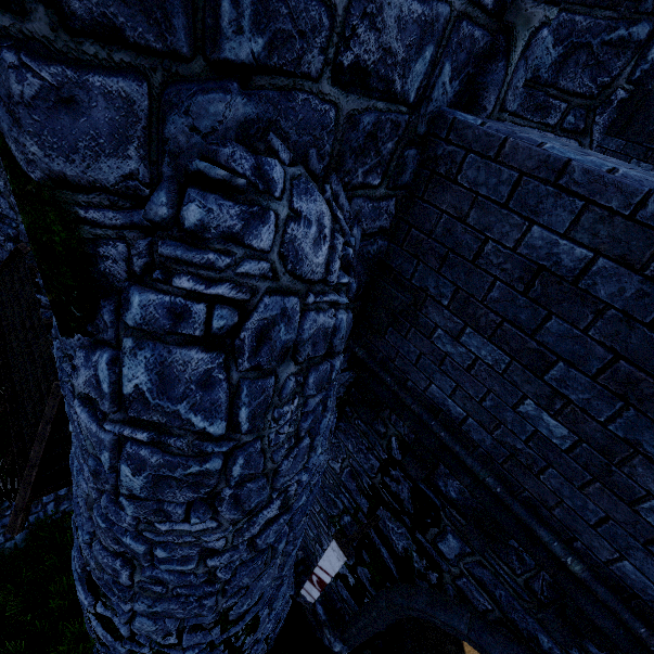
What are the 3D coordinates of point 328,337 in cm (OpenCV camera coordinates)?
(1, 9, 292)

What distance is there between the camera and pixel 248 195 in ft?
6.63

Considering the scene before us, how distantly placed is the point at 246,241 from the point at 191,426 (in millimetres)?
1231

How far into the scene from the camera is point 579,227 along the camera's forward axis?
89.8 inches

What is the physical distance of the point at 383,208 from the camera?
3.15m

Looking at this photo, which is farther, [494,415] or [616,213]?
[494,415]

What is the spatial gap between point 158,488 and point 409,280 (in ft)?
9.16

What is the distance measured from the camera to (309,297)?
249cm

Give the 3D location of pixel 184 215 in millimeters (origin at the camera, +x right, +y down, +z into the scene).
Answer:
(-786, -617, 1924)

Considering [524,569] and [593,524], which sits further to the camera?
[524,569]

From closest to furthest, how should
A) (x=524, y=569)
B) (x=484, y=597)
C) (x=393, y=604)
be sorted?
1. (x=524, y=569)
2. (x=484, y=597)
3. (x=393, y=604)

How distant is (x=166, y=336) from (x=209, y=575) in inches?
124

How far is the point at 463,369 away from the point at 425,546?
3.29m

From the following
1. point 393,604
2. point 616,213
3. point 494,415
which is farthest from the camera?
point 393,604

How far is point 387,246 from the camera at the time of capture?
3.55 metres

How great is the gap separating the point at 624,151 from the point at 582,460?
4.45 meters

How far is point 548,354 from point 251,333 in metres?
2.19

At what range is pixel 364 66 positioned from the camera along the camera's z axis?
220 centimetres

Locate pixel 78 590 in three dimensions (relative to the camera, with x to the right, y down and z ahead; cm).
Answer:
(-323, 343, 446)

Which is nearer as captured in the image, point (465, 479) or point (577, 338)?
point (577, 338)

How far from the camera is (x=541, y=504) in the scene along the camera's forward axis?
294cm

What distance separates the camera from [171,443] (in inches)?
90.0

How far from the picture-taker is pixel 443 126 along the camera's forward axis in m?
2.82
